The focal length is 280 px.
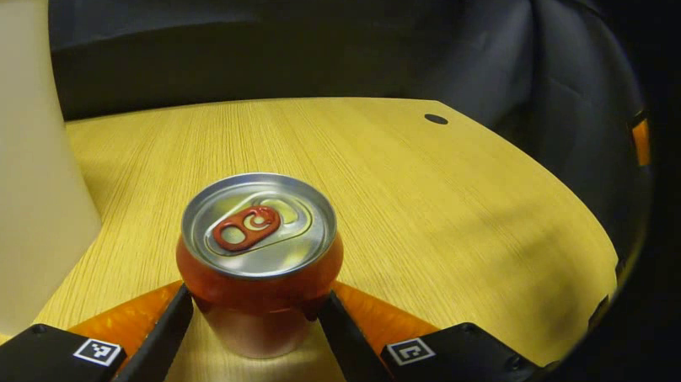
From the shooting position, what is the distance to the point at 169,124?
0.35 metres

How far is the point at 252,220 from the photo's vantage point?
0.293 feet

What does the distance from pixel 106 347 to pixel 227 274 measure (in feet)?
0.18

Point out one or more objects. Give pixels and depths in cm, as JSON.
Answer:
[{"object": "red aluminium pop can", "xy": [258, 260], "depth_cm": 8.1}]

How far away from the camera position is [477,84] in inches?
24.29

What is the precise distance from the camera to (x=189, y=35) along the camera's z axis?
0.993ft

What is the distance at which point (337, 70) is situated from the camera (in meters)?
0.48

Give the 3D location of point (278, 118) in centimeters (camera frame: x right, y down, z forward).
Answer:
(-9.7, -13.5, 41.4)

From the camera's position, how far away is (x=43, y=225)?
9.9 cm

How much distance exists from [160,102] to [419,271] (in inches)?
19.15

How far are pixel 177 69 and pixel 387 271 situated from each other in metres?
0.44

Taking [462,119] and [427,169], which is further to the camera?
[462,119]

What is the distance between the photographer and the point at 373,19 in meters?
0.42

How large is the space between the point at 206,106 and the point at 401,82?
41.5 cm

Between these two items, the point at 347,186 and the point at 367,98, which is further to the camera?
the point at 367,98

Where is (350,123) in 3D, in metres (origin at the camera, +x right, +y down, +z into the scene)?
(0.020, -0.125, 0.433)

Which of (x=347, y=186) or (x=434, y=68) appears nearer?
(x=347, y=186)

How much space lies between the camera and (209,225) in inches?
3.35
